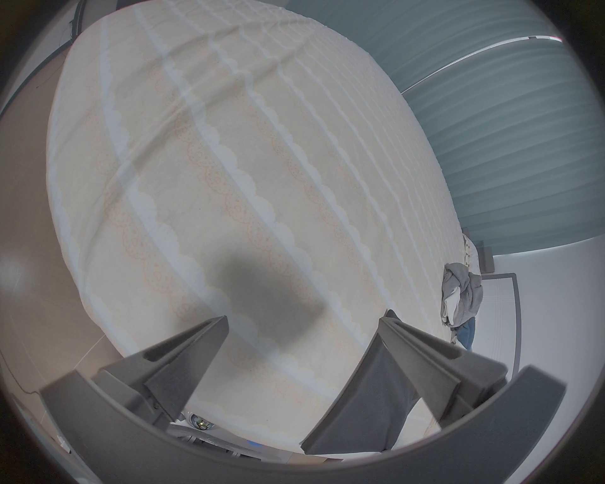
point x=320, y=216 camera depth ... 17.2 cm
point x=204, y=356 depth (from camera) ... 6.2 cm
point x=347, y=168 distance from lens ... 21.1 cm
